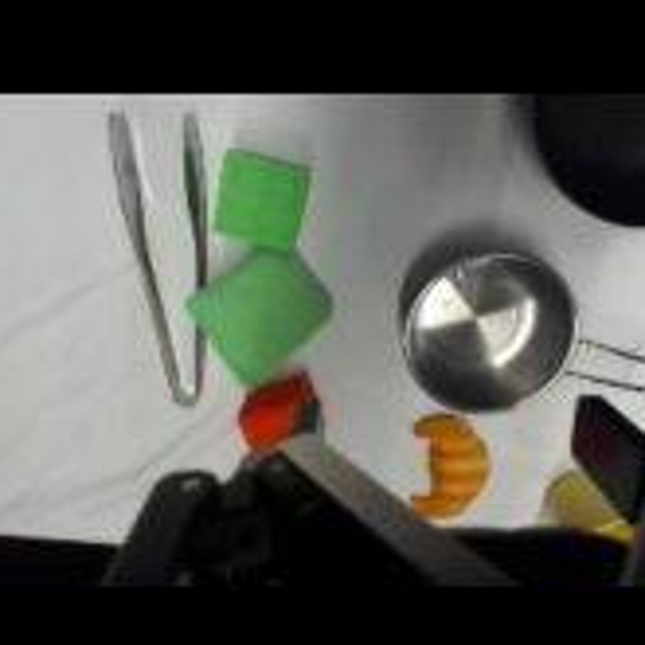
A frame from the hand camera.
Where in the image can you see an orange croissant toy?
(451, 463)
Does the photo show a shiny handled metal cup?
Yes.
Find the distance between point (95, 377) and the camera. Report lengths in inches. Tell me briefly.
It's 17.0 inches away.
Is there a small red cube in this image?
Yes.
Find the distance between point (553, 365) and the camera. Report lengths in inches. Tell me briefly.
About 14.3 inches.
